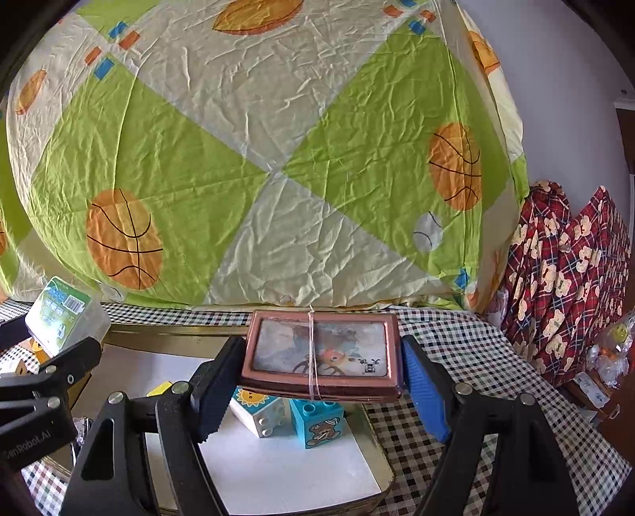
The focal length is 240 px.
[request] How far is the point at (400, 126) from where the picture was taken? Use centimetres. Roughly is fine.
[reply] The point at (400, 126) sits about 32 cm away.
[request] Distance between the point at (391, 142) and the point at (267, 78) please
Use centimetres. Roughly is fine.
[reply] It's about 21 cm.
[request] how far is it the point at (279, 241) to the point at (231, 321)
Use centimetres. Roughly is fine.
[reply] Estimated: 14 cm.
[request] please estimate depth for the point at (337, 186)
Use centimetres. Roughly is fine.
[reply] About 33 cm.
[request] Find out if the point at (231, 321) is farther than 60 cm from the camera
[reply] no
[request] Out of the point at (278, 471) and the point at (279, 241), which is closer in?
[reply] The point at (278, 471) is closer to the camera.
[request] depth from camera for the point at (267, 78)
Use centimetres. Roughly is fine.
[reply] Around 26 cm.
